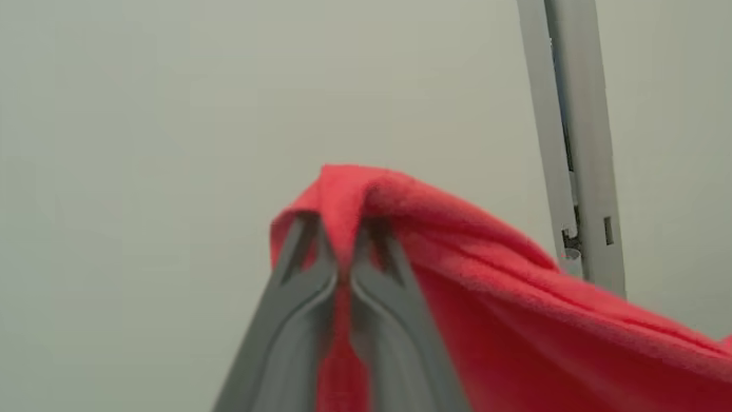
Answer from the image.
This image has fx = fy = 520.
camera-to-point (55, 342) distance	46.2 centimeters
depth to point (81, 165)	43.5 centimeters
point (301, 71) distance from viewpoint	46.1 centimeters
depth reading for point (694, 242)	58.3 centimeters
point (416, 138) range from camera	49.7 centimeters
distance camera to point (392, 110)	48.7 centimeters
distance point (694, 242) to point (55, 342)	66.1 centimeters
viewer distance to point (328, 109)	47.3 centimeters
